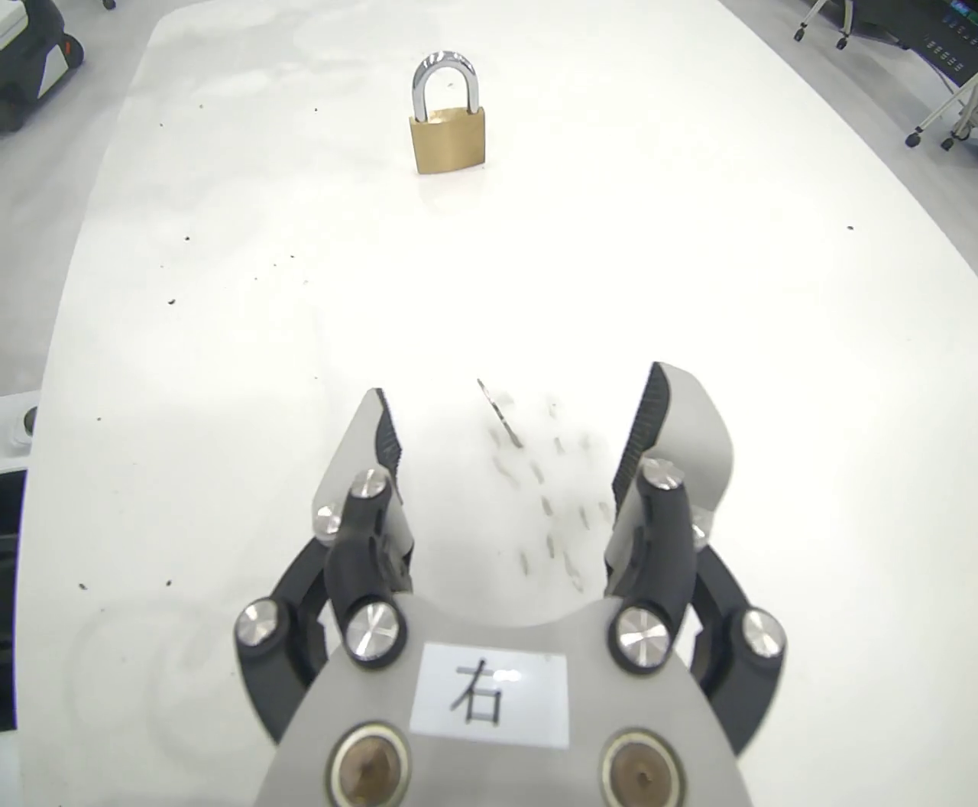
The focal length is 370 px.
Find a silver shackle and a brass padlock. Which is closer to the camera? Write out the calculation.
Silver shackle: at (439, 59), depth ≈ 19.0 cm
Brass padlock: at (449, 138), depth ≈ 21.6 cm
Depths: 19.0 < 21.6
Closer to the camera: silver shackle
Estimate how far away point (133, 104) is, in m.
0.27
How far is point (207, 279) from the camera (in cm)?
19.2
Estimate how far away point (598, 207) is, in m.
0.22
